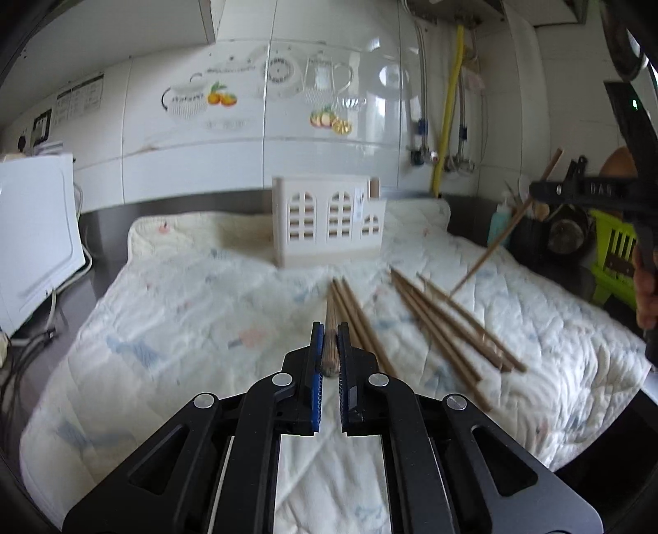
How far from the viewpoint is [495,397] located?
0.515 ft

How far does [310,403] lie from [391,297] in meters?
0.262

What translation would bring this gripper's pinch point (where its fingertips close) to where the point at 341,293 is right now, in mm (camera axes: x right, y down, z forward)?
(13, 1, 190)

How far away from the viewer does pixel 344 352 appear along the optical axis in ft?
0.323

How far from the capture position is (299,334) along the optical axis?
0.245 meters

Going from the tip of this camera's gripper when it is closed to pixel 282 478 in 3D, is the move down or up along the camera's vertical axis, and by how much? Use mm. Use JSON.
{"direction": "down", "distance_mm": 90}

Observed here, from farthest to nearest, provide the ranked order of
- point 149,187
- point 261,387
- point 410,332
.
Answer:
point 149,187, point 410,332, point 261,387

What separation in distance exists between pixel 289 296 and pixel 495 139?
76.5 cm

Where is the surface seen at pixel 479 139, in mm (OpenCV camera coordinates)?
(479, -410, 647)

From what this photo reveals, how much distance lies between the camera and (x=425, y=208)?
24.61 inches

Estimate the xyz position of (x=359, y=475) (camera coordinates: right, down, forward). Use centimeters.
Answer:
(1.6, 12.4, 11.2)

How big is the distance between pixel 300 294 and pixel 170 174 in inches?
15.63

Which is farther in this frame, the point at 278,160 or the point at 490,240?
the point at 490,240

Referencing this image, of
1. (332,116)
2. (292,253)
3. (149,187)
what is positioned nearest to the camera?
(292,253)

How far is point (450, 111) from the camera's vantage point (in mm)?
523

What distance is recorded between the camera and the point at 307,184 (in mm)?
359

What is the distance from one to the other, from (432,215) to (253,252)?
46.9 centimetres

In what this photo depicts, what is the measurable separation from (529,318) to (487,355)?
132 millimetres

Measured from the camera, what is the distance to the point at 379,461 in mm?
121

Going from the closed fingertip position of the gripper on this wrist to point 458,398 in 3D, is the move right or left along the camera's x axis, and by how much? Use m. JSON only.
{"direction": "right", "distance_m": 0.040}

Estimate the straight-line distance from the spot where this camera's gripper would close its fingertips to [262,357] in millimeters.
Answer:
110

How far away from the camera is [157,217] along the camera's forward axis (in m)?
0.423

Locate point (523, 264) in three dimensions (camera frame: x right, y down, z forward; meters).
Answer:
(0.483, -0.003, 0.504)

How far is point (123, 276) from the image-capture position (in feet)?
1.091

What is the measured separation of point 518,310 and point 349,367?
0.324 m

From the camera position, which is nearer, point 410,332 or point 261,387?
point 261,387

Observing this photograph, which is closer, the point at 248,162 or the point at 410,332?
the point at 410,332
